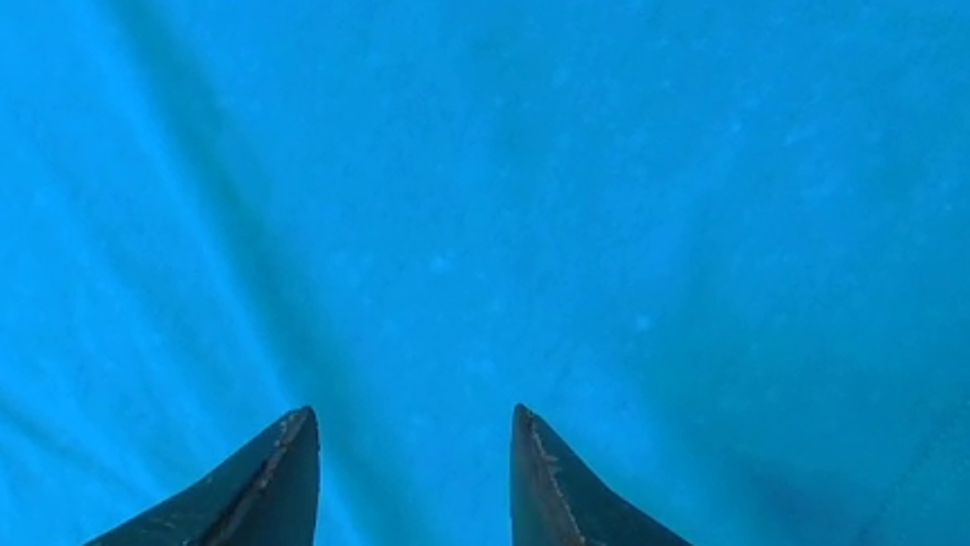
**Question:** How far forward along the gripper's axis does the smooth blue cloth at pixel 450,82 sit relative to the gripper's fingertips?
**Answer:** 3.7 inches

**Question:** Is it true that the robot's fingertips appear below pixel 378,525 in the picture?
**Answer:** no

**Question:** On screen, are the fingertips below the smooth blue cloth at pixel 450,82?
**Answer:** yes

